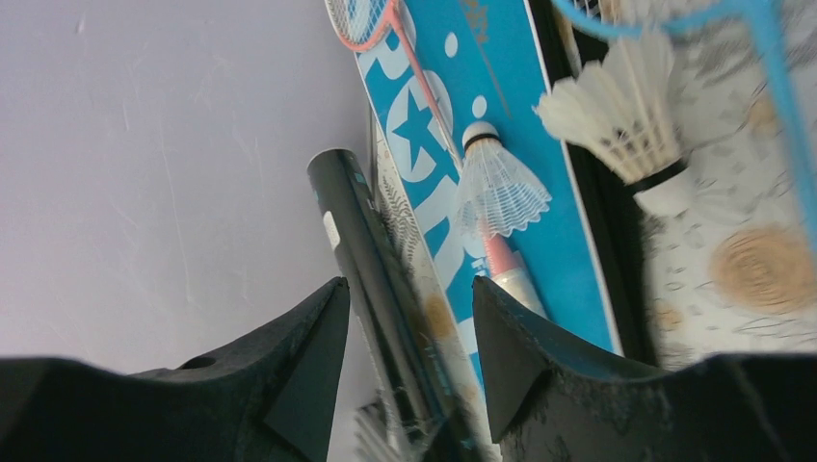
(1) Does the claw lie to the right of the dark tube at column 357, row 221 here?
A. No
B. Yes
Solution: B
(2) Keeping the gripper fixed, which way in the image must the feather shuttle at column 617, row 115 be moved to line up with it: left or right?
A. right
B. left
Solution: B
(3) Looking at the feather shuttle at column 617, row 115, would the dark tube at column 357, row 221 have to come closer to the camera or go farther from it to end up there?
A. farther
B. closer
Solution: B
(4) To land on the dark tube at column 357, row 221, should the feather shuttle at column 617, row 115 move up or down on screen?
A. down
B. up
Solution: A
